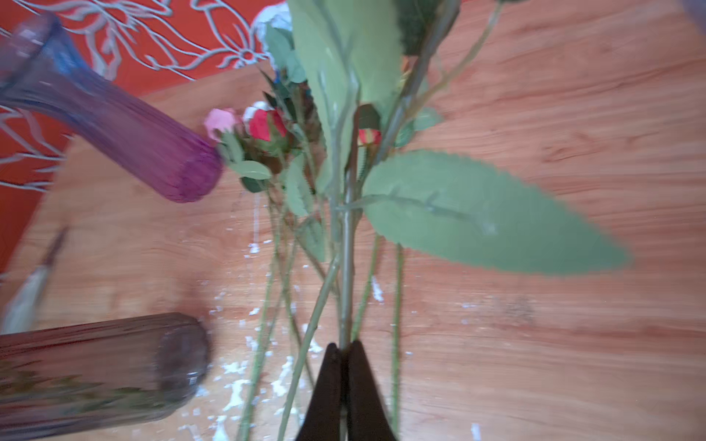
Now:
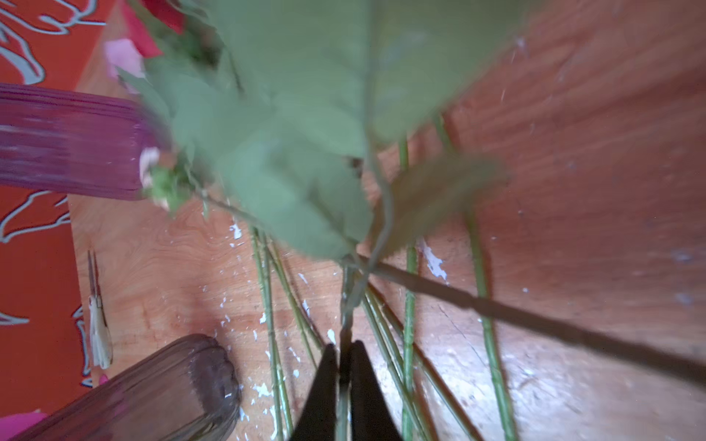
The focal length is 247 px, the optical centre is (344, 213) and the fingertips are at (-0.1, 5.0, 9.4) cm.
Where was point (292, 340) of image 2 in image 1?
[273, 328]
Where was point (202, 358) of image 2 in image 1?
[179, 333]
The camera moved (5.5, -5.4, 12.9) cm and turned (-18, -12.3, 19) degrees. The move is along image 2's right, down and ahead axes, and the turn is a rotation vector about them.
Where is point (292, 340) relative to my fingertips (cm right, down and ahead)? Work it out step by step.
In image 1: (273, 328)
Lens distortion: small
With the camera's turn undone = (273, 328) rotated by (18, 12.3, -19) degrees = (356, 249)
Parallax in y = 249 - 340 = -91 px
Pixels from centre = 249 - 213 = 36 px
Depth = (focal length * move down - pixels from centre * move ahead) / parallax = (247 * (-5.4) - 36 * 12.9) / (-91) = (-1333.8 - 464.4) / (-91) = -1798.2 / (-91) = 19.8 cm
Right of the camera ~ -4.2 cm
Down from the camera ~ 9.5 cm
Offset = (right, down, depth) - fingertips = (-4.2, 9.5, 19.8) - (-0.1, 5.0, 9.4) = (-4.1, 4.5, 10.4) cm
Would closing now pinch that exact spot? no
